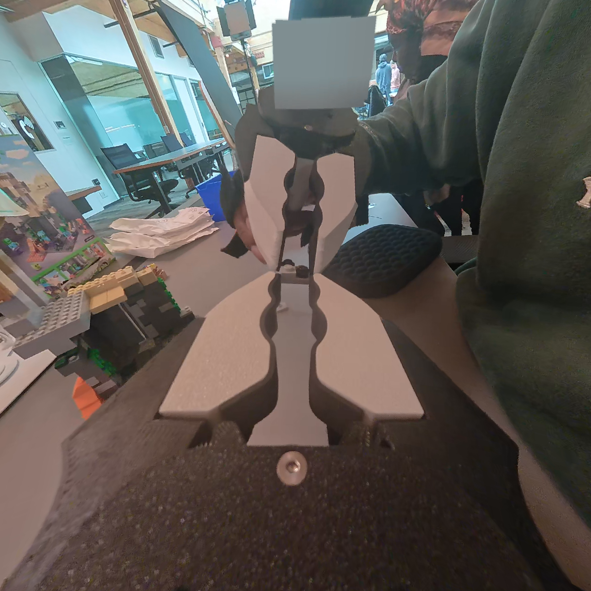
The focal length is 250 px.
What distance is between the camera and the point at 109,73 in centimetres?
474.8

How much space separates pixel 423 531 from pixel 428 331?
0.793 feet

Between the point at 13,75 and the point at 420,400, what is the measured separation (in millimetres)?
6827

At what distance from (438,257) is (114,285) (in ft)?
1.341

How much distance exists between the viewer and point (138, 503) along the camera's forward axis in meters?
0.044

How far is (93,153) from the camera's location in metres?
5.007

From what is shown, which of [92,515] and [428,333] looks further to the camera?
[428,333]

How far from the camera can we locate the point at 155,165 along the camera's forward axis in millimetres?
2761

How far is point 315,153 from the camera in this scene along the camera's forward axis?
0.599 ft

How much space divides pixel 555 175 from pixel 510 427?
16.9 cm

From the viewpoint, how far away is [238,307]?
10.0cm

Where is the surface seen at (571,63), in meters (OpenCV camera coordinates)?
(0.166, -0.140, 0.150)

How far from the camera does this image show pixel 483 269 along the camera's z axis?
230 millimetres

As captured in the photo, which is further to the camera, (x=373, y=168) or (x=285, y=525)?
(x=373, y=168)

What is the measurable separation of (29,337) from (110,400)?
0.718 feet

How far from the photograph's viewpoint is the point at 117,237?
0.658 metres

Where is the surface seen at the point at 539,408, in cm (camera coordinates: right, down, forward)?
(15.1, 7.0, 15.6)

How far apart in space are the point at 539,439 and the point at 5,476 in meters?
0.410

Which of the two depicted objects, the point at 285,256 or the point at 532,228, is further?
the point at 285,256

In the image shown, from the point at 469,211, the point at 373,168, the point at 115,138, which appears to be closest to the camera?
the point at 373,168

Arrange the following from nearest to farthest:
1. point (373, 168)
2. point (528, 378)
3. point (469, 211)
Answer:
point (528, 378)
point (373, 168)
point (469, 211)

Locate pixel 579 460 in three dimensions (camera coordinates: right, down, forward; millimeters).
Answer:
(154, 89, 136)

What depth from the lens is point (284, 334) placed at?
11.52 inches
